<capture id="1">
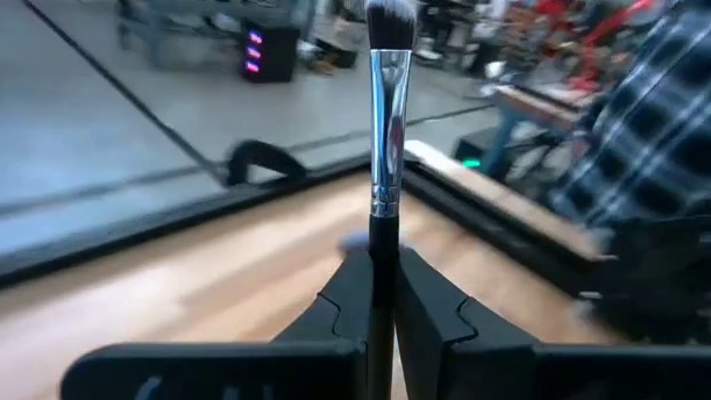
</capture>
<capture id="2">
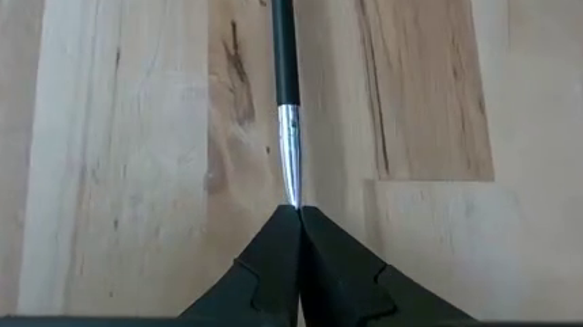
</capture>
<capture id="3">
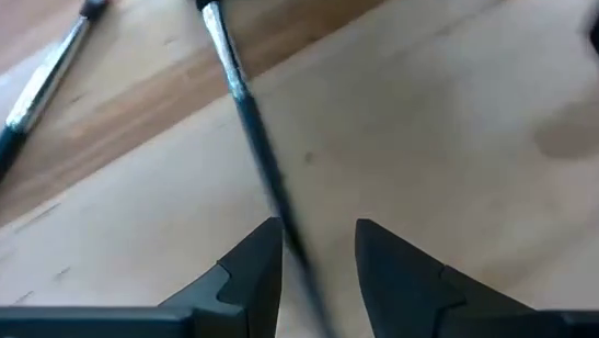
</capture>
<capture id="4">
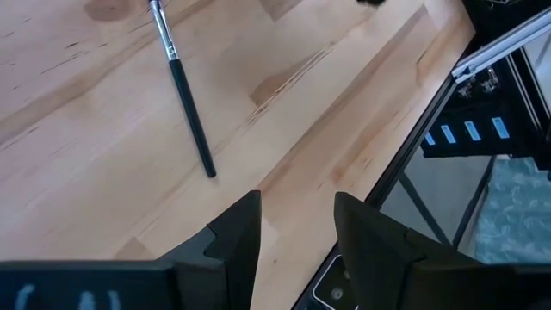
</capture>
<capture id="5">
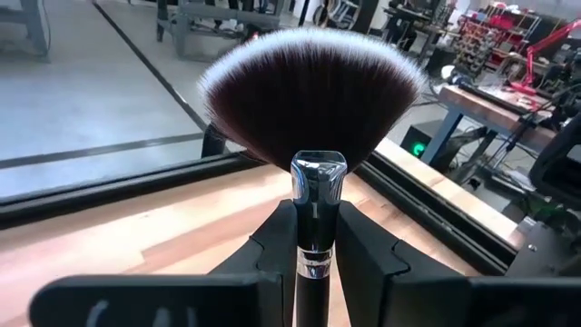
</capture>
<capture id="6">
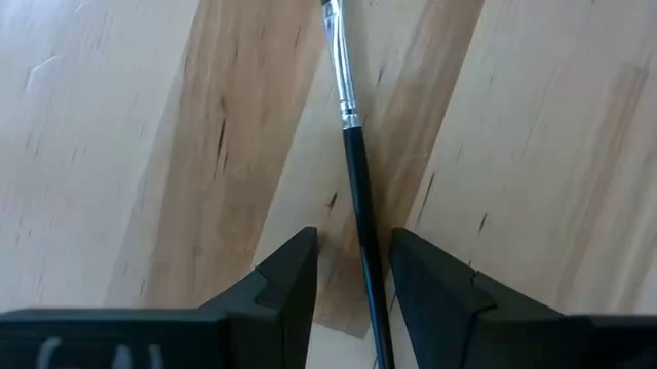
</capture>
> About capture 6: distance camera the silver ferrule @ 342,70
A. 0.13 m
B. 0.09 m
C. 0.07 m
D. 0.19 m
B
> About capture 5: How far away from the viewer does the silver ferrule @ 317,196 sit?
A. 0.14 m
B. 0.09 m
B
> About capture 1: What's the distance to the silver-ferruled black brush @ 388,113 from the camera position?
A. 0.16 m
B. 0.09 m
B
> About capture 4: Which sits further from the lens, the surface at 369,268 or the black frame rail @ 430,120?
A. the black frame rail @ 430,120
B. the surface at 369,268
A
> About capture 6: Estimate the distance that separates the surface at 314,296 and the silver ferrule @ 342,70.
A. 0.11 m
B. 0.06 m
B
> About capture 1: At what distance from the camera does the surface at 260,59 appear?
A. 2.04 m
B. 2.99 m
B
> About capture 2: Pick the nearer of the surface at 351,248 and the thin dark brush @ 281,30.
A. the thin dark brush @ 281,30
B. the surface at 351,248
B
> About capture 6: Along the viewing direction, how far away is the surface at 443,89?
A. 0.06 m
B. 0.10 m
B
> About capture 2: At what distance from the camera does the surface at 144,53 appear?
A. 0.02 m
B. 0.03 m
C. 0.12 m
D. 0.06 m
C
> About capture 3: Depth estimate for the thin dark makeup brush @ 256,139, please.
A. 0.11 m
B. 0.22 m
A
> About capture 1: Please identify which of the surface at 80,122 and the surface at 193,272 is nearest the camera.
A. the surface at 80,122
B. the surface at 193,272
B
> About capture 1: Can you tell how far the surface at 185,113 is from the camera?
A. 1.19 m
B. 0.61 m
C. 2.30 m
C
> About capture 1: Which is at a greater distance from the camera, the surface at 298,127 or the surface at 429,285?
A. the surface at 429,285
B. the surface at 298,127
B
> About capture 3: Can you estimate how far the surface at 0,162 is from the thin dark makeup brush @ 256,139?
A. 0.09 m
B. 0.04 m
A
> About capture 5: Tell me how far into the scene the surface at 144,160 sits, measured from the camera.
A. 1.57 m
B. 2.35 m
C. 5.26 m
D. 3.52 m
A
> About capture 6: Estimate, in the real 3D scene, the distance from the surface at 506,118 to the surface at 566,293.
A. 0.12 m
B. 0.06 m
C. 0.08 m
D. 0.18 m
B
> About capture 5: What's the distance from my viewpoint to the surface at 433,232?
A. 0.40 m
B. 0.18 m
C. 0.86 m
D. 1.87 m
A
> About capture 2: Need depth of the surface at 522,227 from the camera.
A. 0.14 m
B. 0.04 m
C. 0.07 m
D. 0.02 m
A
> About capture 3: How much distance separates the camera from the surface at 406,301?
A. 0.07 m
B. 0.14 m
A
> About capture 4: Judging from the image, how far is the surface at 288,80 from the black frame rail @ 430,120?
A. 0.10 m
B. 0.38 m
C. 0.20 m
C
